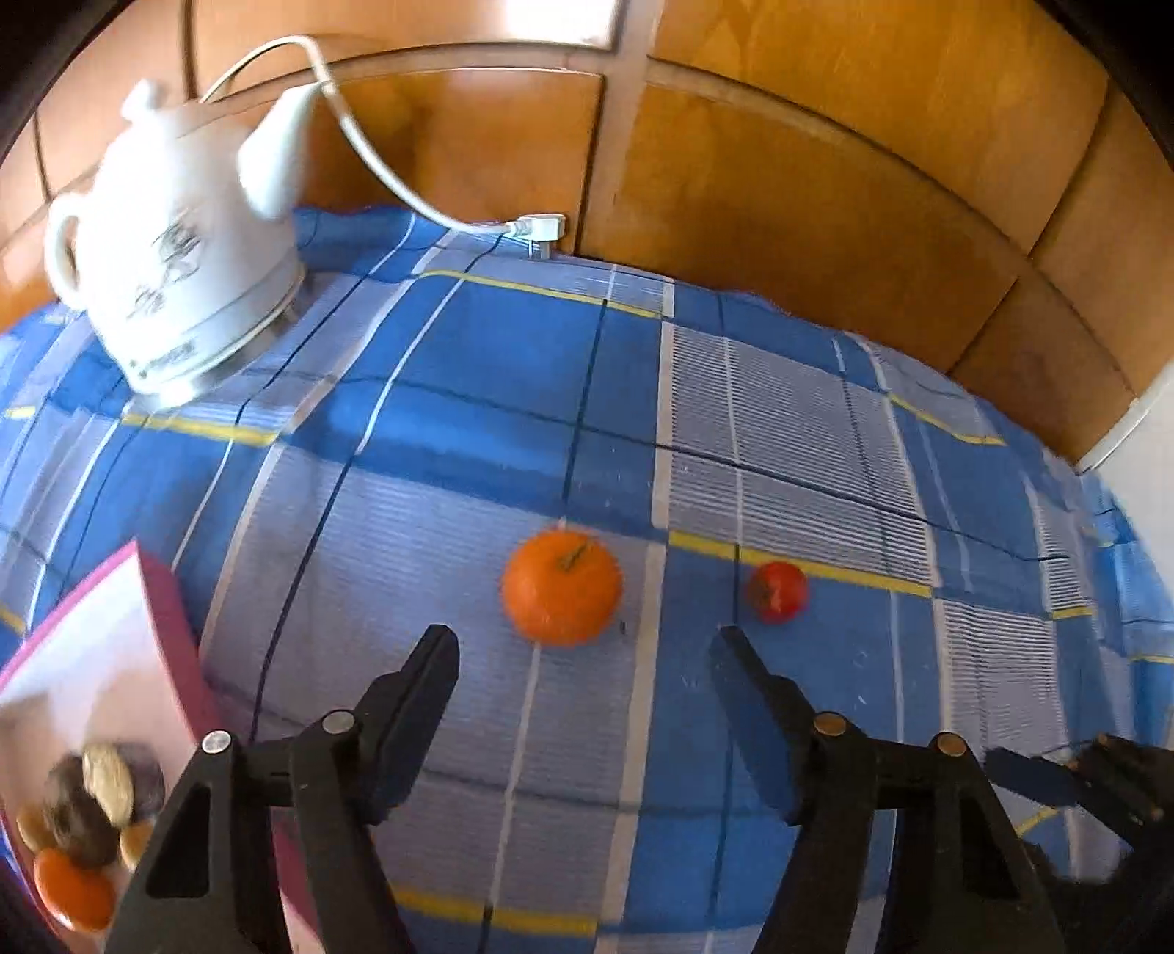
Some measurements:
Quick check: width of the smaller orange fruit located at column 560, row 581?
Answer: 3.8 cm
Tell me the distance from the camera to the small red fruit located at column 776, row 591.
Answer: 16.3 cm
